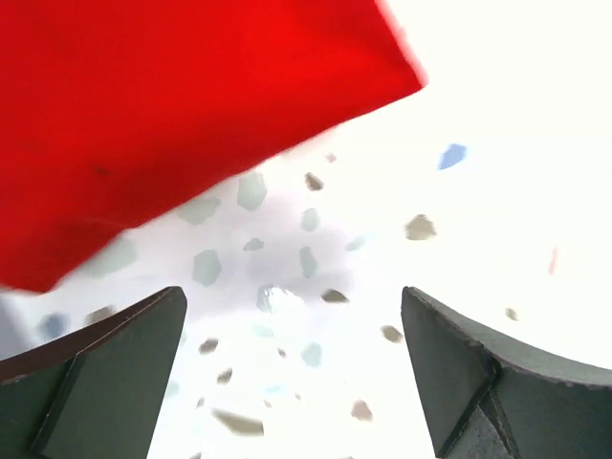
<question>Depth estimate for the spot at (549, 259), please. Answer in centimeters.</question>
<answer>19.3 cm</answer>
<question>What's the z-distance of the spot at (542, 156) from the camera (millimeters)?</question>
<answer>181 mm</answer>
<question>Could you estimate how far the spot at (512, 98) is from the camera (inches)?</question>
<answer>6.9 in</answer>
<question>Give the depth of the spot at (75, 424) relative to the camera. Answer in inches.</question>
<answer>3.1 in</answer>
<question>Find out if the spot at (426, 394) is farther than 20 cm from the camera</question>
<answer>no</answer>
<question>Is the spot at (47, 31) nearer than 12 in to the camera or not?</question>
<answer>yes</answer>
